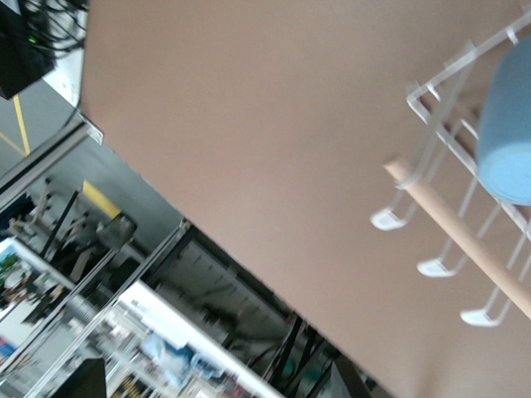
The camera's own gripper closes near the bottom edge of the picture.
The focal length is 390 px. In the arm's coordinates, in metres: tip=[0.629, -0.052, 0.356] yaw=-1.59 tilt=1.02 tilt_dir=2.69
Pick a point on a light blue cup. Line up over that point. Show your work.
Light blue cup: at (517, 126)
Where the gripper would land: (454, 22)
Offset right in the picture ≈ 0.070 m
Offset up in the picture ≈ 0.020 m, after correcting for the viewing angle (in raw pixels, the point is below the landing spot)
Picture right, in the arm's axes = (cos(yaw), sin(yaw)) = (cos(-1.59), sin(-1.59)) = (-0.019, -1.000)
Picture up, in the arm's axes = (-sin(yaw), cos(yaw)) = (1.000, -0.019)
Move = offset right × picture right + offset up × picture up = 0.070 × (-0.019, -1.000) + 0.020 × (1.000, -0.019) = (0.019, -0.070) m
Target = tip + move = (0.629, -0.052) + (0.019, -0.070) = (0.648, -0.122) m
Distance to move = √(0.019² + (-0.070)²) = 0.073 m
Lined up to begin with (within 0.02 m)? 0.073 ≥ 0.02, so no
